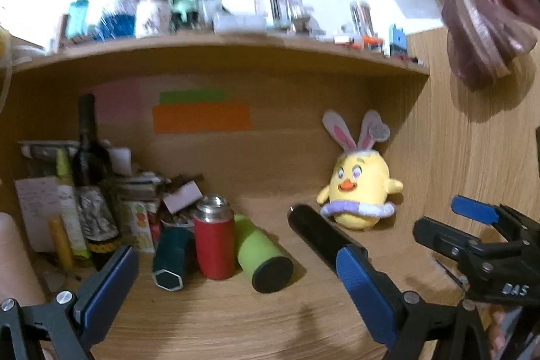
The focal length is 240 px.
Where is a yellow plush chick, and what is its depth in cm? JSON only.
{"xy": [359, 186], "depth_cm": 45.3}
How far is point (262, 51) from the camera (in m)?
0.30
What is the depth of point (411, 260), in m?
0.35
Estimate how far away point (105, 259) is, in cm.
33.0
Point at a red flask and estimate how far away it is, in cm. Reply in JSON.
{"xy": [213, 218], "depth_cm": 33.2}
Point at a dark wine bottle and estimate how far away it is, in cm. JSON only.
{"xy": [91, 160], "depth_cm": 30.4}
